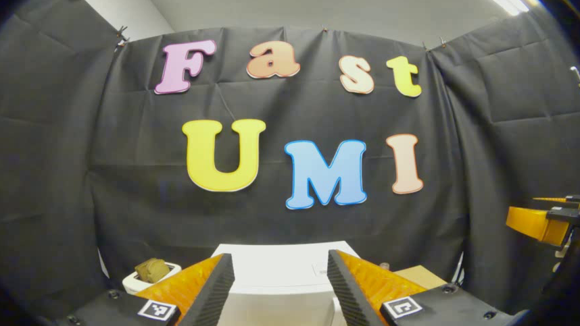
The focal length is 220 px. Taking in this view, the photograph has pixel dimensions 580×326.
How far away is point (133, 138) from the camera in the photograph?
0.748 m

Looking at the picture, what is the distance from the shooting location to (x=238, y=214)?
82.0 cm

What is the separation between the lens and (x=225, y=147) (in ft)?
2.776

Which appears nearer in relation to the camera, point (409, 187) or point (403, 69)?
point (409, 187)

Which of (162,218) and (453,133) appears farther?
(453,133)

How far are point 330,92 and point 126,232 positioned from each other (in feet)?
3.867

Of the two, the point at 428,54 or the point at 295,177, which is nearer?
the point at 295,177

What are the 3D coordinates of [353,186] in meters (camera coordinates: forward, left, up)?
(0.902, -0.277, -0.117)

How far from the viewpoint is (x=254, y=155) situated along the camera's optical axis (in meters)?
0.861

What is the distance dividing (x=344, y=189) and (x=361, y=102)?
48.3 cm

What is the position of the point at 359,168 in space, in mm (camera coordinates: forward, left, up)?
(916, -305, -28)

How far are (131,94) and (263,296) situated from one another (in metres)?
1.058

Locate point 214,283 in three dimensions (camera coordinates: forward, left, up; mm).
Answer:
(99, 41, -78)

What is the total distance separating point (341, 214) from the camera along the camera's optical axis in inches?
34.75

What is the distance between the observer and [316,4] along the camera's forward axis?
147.0 centimetres

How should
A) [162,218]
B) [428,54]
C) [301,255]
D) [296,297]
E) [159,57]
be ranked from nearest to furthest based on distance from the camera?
[296,297], [301,255], [162,218], [159,57], [428,54]

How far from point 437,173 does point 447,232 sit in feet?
1.227

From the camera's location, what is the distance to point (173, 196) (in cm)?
76.5

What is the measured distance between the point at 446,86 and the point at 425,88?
0.576ft

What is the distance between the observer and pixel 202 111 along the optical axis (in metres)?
0.853

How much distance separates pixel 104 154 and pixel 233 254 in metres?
0.734

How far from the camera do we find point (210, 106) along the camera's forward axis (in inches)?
34.02

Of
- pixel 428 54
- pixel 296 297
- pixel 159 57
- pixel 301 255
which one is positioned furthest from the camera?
pixel 428 54
